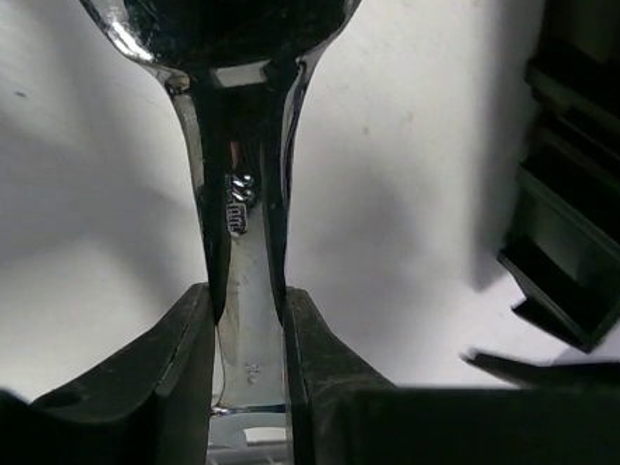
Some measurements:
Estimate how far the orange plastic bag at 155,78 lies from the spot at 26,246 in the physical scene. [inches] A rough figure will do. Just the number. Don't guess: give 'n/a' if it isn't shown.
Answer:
n/a
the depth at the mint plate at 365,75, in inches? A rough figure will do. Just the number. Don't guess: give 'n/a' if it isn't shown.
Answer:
n/a
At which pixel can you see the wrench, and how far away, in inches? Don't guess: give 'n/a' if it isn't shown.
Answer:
232,76, 3 inches
